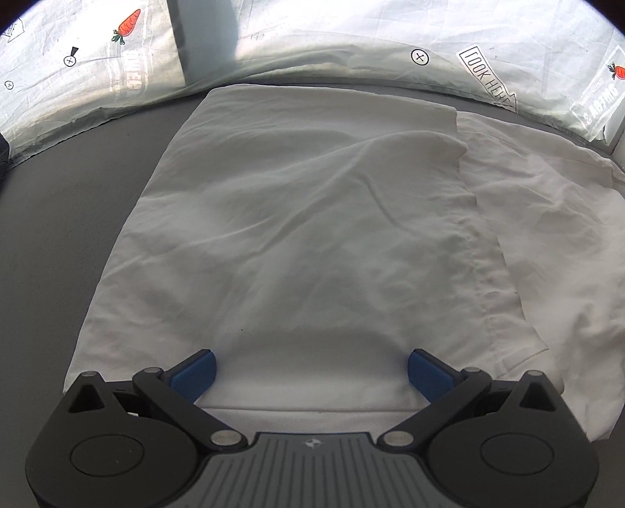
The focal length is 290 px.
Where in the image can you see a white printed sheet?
(390, 35)

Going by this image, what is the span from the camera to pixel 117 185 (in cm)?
24.6

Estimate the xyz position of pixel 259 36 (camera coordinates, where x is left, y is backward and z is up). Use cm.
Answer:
(7.0, -28.9, 34.3)

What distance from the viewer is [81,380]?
0.072 m

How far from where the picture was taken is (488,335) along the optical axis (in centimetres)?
14.2

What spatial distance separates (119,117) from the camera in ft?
1.111

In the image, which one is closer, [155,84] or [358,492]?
[358,492]

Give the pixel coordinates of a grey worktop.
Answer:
(58, 218)

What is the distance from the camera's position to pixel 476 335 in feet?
0.468

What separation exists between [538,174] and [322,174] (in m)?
0.235

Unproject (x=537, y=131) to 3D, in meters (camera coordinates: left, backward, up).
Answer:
(-0.285, -0.243, 0.192)

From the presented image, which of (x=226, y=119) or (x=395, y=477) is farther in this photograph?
(x=226, y=119)

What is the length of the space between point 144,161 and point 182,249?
0.176 m

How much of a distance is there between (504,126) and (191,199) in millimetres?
353

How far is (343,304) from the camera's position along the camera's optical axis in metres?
0.153

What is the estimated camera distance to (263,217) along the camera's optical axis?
0.604 ft

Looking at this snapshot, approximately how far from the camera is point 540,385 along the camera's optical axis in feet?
0.232

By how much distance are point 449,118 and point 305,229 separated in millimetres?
206

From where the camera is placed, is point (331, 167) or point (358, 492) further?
point (331, 167)
